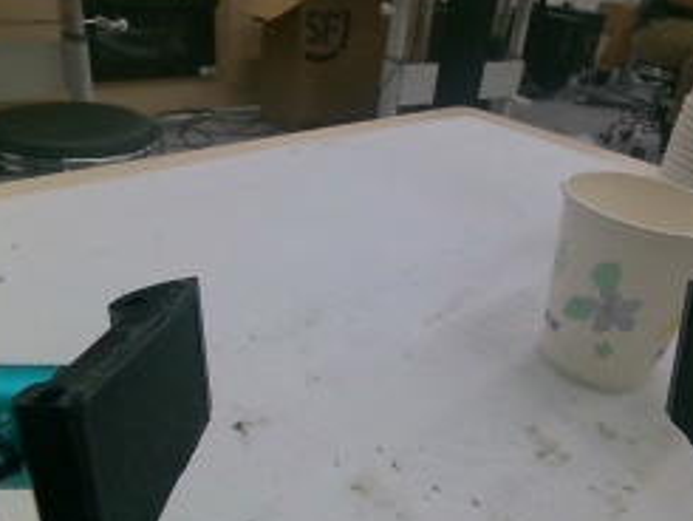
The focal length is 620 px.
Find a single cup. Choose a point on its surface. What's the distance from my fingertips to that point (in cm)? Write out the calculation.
Where the fingertips would meet: at (437, 349), depth ~ 11.4 cm
Single cup: at (635, 278), depth ~ 24.4 cm
Ahead = object depth - fingertip depth = 24.4 - 11.4 = 13.0 cm
Right of the fingertips ~ 9.0 cm
Down from the fingertips ~ -1.9 cm
Total distance = sqrt(ahead**2 + right**2 + down**2) = sqrt(13.0**2 + 9.0**2 + (-1.9)**2) = 15.9 cm
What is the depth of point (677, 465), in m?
0.239
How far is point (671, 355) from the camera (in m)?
0.309
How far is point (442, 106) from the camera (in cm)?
147.7
